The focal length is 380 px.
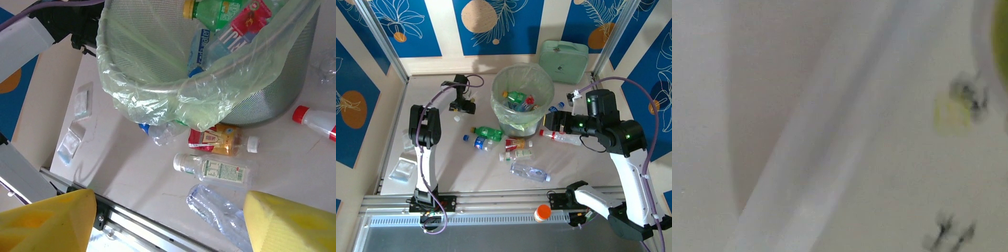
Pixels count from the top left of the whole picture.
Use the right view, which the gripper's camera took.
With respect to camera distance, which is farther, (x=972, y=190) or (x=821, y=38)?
(x=821, y=38)

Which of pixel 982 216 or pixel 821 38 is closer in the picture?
pixel 982 216

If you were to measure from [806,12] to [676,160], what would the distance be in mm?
58

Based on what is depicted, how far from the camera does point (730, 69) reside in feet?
0.347

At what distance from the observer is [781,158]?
0.361 ft

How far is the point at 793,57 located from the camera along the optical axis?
105 millimetres

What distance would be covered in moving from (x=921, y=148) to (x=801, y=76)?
0.062 meters

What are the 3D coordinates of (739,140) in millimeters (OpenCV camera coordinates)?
(-30, 4, 110)

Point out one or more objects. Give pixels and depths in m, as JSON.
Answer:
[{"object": "translucent whitish plastic bottle", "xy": [907, 234], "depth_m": 0.052}]

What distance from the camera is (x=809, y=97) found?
0.351 feet

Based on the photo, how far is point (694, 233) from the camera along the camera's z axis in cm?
11.6

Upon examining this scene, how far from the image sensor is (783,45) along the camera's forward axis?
0.105m

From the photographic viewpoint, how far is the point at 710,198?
4.46 inches

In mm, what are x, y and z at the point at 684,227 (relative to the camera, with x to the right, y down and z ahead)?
(-49, 32, 115)

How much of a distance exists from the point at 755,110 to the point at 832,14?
3.4 centimetres

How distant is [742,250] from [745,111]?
44 millimetres

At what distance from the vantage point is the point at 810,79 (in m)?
0.106
